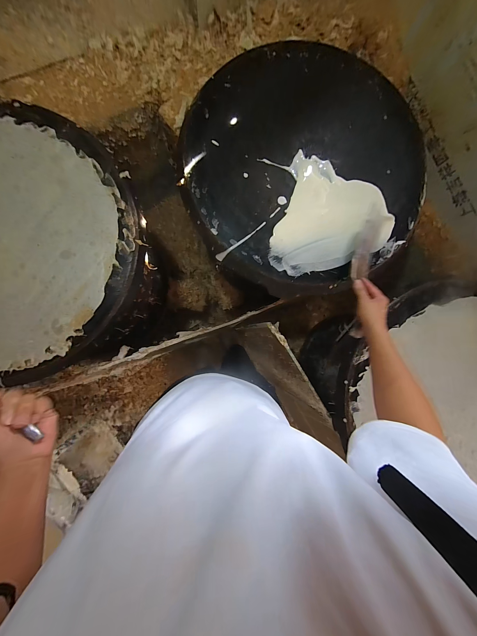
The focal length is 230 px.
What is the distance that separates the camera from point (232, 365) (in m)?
1.242

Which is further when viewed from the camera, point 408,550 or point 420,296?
point 420,296

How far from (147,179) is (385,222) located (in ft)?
3.117

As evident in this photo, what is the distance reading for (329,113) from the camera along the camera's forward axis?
564 millimetres

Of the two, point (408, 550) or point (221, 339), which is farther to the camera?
point (221, 339)

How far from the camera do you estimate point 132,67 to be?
654 mm

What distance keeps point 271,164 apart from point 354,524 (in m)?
0.636

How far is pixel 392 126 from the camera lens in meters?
0.580

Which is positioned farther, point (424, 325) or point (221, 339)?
point (221, 339)

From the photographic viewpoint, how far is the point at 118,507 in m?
0.184

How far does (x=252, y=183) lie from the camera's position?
0.545 metres

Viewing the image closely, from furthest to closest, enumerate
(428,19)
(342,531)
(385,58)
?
(385,58)
(428,19)
(342,531)

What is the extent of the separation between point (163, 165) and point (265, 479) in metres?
1.202

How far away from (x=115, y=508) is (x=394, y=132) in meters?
0.878

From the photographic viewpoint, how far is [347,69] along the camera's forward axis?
1.903ft

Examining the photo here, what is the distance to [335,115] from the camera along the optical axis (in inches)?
22.34

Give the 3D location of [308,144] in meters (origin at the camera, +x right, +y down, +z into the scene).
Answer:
(0.168, -0.414, 0.553)

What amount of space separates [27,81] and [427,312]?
1.217 meters

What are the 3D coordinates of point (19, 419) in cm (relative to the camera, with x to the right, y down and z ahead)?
(-25.9, 12.0, 27.4)

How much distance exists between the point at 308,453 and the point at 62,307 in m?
0.545

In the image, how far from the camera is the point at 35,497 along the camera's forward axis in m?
0.262

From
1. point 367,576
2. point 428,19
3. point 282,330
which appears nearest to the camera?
point 367,576

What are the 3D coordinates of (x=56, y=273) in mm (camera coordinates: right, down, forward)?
(-390, -96, 498)
